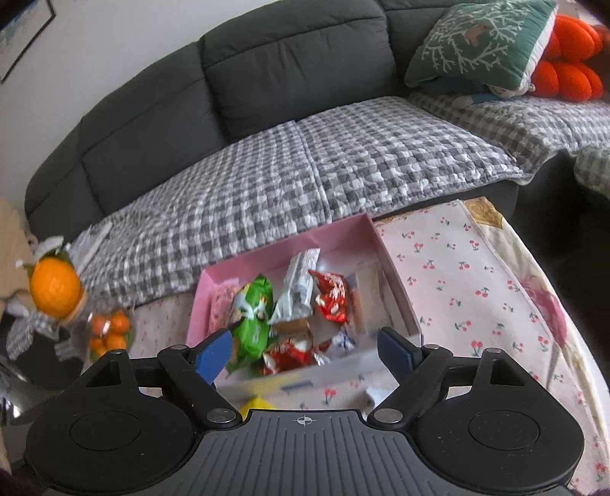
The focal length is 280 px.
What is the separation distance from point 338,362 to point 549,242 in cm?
53.2

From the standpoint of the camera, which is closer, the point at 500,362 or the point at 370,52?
the point at 500,362

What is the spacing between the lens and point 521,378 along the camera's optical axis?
6.2cm

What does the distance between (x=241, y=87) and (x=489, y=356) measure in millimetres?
868

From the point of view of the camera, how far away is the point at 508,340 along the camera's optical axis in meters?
0.220

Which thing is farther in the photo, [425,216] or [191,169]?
[191,169]

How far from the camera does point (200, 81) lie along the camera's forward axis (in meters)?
0.735

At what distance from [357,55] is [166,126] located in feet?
2.068

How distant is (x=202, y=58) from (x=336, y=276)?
87.9 cm

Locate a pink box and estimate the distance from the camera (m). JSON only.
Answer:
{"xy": [290, 244], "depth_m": 0.387}

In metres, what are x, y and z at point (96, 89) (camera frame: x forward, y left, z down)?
(0.781, 0.881, -0.730)

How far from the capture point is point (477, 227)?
12.90 inches

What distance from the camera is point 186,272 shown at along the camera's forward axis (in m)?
0.432

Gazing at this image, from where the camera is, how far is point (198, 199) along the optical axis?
521mm

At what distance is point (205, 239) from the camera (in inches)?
17.26

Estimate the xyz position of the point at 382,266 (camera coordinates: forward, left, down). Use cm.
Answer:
(32.8, -9.0, 0.4)

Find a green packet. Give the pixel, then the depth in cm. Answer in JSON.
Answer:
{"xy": [254, 311], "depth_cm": 30.6}

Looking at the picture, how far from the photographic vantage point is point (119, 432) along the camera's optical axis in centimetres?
4.3

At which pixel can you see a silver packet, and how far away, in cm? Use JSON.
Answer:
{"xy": [299, 286], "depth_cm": 29.8}

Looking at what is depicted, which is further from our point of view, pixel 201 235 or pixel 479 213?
pixel 201 235
